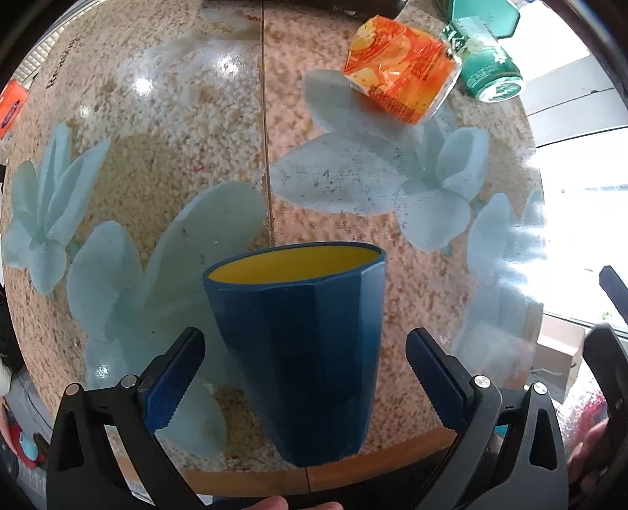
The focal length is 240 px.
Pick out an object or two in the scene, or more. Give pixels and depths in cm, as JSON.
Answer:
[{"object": "dark blue faceted cup", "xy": [302, 345], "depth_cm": 7.0}]

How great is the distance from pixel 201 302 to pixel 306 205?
0.09 metres

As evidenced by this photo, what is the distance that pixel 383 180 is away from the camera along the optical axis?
0.14 meters

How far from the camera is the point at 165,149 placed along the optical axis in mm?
121

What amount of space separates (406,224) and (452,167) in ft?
0.22

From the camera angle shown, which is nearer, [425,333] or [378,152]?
[425,333]

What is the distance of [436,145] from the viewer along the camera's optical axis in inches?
5.91

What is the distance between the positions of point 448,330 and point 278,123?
0.20 m

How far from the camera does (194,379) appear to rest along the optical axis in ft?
0.45

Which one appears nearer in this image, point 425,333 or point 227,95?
point 425,333

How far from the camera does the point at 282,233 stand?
0.14 m

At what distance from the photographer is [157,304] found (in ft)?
0.42

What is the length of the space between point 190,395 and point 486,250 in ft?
0.85

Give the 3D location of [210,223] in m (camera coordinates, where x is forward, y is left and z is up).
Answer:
(0.131, 0.057, 0.022)

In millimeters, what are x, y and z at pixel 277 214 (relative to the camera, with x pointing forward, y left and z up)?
(137, 18, 27)

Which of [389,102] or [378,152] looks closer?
[389,102]

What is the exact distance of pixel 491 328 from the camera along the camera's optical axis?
0.580 ft

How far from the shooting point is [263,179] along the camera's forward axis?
134mm
